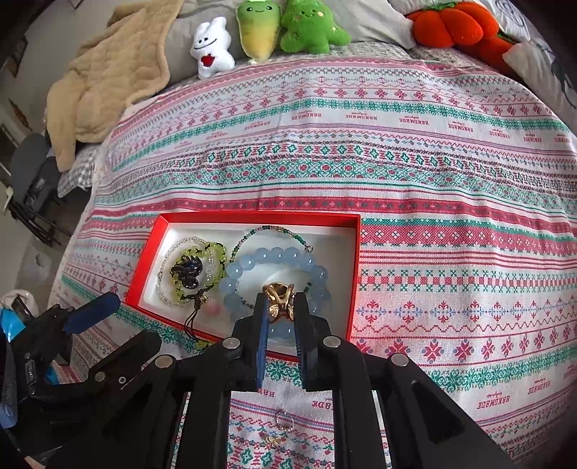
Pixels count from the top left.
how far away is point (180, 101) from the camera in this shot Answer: 355 millimeters from the camera.
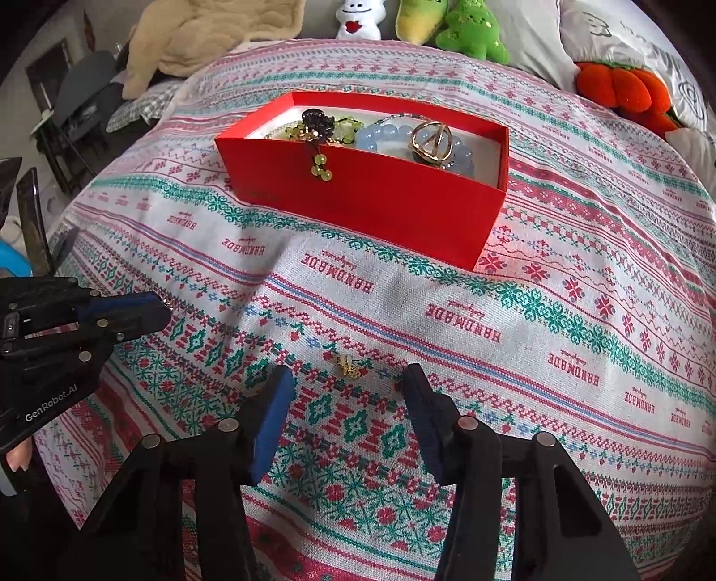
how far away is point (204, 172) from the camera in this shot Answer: 209 millimeters from the camera.
